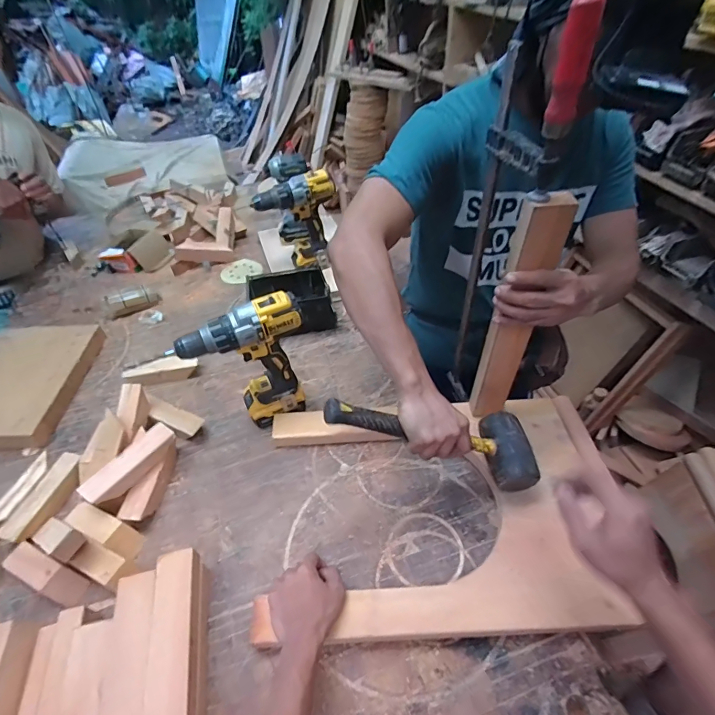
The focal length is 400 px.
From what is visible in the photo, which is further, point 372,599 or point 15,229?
point 15,229

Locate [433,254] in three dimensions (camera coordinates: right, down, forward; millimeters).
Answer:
(148, -203, 815)

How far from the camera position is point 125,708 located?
44.1 cm

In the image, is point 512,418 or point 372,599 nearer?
point 372,599

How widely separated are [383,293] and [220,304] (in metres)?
0.64

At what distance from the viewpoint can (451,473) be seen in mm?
707

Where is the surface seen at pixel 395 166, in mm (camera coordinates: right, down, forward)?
(57, -289, 625)

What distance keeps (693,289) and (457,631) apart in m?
1.14

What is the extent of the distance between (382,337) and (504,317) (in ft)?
0.57

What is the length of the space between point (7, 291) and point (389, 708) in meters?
1.44

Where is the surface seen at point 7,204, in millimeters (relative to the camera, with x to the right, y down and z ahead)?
(-906, -394, 1031)

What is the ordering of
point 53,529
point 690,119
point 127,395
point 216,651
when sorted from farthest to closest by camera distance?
point 690,119, point 127,395, point 53,529, point 216,651

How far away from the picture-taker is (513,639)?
1.737 feet

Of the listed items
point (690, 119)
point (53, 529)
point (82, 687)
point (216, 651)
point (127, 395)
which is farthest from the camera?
point (690, 119)

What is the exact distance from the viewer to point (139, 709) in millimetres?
440

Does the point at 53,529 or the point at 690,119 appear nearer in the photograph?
the point at 53,529

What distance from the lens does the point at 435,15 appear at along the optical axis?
1.93 metres

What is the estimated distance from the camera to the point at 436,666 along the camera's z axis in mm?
512

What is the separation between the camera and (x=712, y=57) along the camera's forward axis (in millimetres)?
1008

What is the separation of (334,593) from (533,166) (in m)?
0.58

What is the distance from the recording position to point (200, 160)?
1737mm

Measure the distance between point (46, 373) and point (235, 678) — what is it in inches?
28.83

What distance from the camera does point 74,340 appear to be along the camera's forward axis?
3.008 ft
